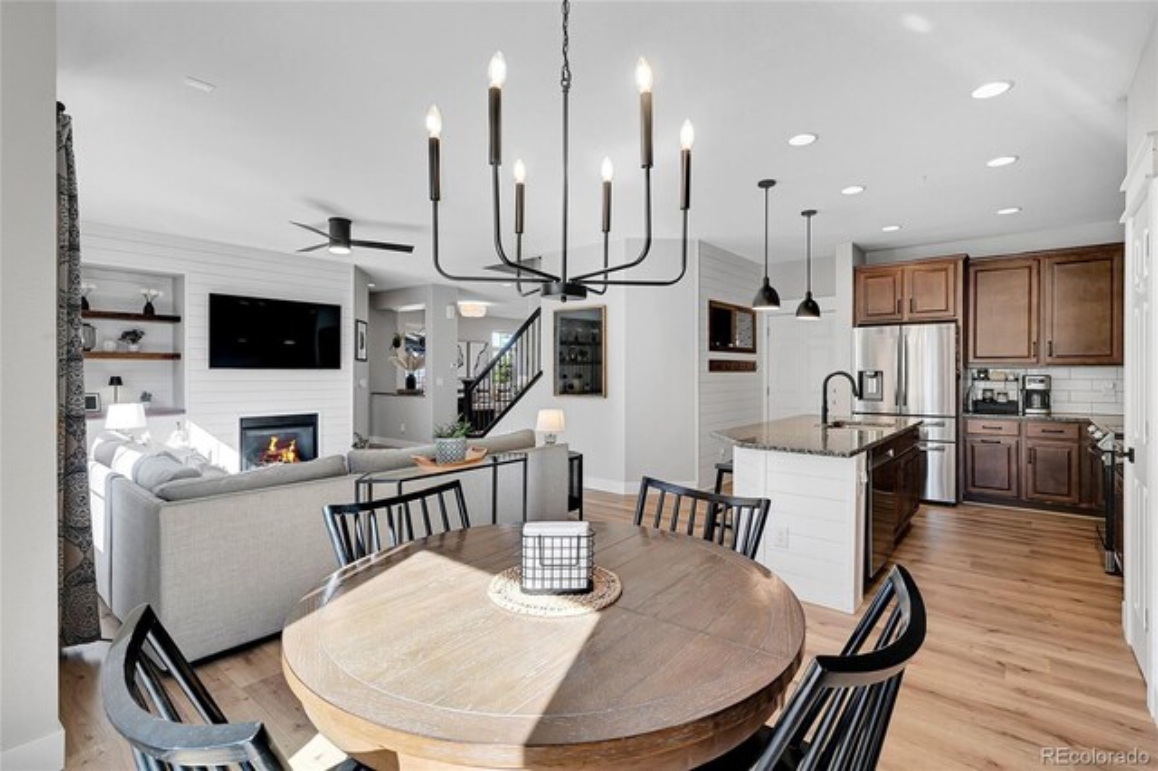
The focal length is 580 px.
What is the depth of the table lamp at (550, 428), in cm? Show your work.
Edge pixels: (549, 408), (549, 445)
Physical span: about 29.5 cm
Apparent span = 445 - 408 = 37 px
Distance from the camera = focal length * physical span / apparent span = 580 * 29.5 / 37 = 462.4 cm
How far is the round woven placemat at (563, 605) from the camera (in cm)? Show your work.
Edge pixels: (487, 592), (622, 592)
Physical span: about 32.0 cm
Apparent span = 622 - 487 = 135 px
Distance from the camera = focal length * physical span / apparent span = 580 * 32.0 / 135 = 137.5 cm
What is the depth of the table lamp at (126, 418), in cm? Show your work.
Edge pixels: (105, 416), (146, 416)
Physical span: about 32.7 cm
Apparent span = 146 - 105 = 41 px
Distance from the camera = focal length * physical span / apparent span = 580 * 32.7 / 41 = 462.6 cm
